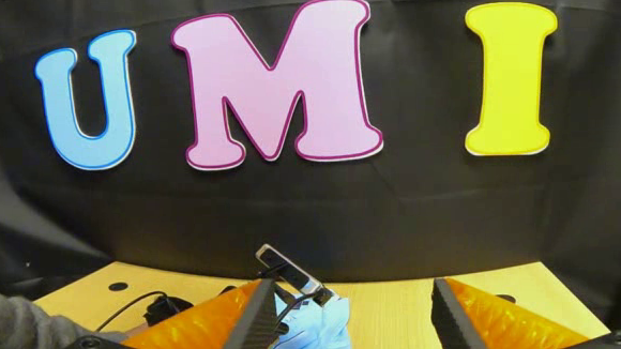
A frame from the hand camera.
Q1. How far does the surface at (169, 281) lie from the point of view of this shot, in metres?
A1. The surface at (169, 281) sits about 0.736 metres away.

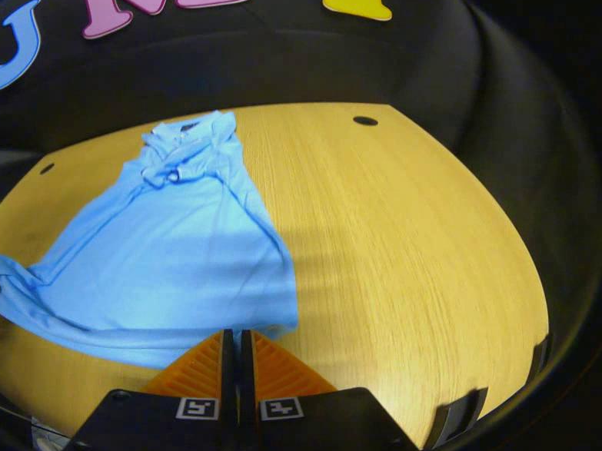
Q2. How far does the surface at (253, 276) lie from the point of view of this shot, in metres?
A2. The surface at (253, 276) sits about 0.210 metres away.

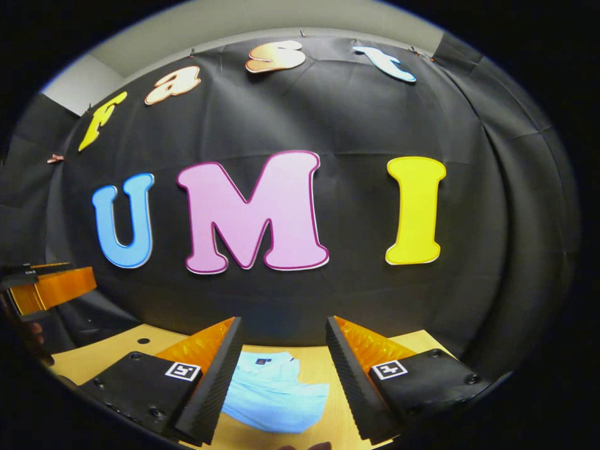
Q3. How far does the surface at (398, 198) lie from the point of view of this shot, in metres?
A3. The surface at (398, 198) sits about 0.440 metres away.

